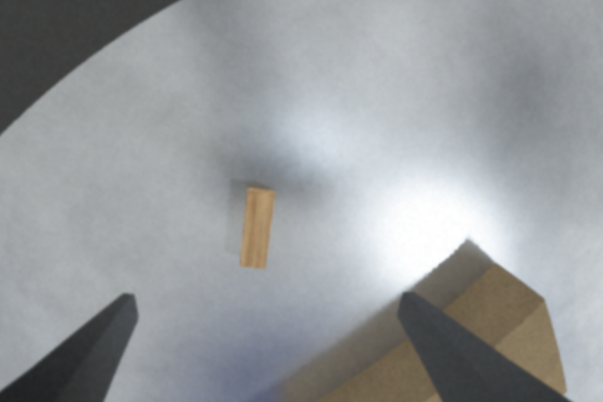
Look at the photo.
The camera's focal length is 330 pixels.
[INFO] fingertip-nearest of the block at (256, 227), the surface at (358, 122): the block at (256, 227)
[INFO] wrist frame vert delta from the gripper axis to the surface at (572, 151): 7.3 centimeters up
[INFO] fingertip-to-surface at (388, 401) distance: 16.7 centimeters
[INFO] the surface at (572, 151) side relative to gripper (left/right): right
